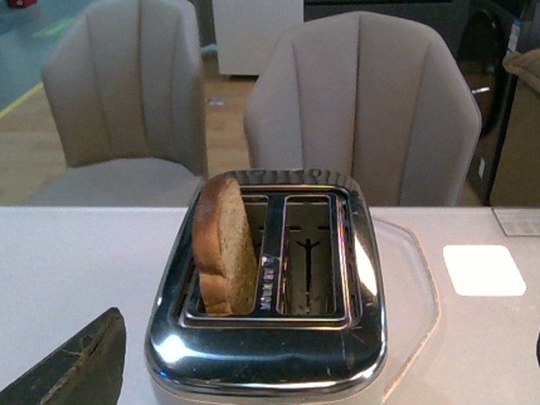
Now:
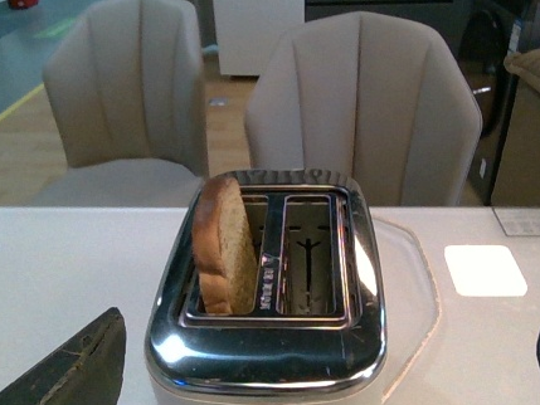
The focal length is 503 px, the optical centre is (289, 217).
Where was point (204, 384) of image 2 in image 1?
[204, 384]
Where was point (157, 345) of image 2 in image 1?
[157, 345]
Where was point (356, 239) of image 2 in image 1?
[356, 239]
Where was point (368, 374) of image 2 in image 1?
[368, 374]
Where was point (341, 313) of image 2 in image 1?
[341, 314]
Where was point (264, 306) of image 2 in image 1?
[264, 306]
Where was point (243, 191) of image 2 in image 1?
[243, 191]
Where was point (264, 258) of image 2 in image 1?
[265, 258]
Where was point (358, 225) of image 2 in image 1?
[357, 225]
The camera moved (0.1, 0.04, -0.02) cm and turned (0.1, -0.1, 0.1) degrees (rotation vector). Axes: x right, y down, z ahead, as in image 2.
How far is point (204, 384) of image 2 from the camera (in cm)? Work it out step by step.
In image 1: (204, 384)
Lens distortion: small
With the camera's turn undone = (204, 384) rotated by (-0.1, 0.1, -0.1) degrees = (205, 385)
Disparity in x = 205 − 204 = 1 px, too small to triangulate
Estimated depth ≈ 27.4 cm
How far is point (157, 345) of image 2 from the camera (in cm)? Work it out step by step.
In image 1: (157, 345)
Lens distortion: small
With the camera's turn undone = (157, 345) rotated by (-0.1, 0.1, -0.1) degrees = (158, 346)
Disparity in x = 158 − 157 = 1 px, too small to triangulate
Estimated depth ≈ 29.5 cm
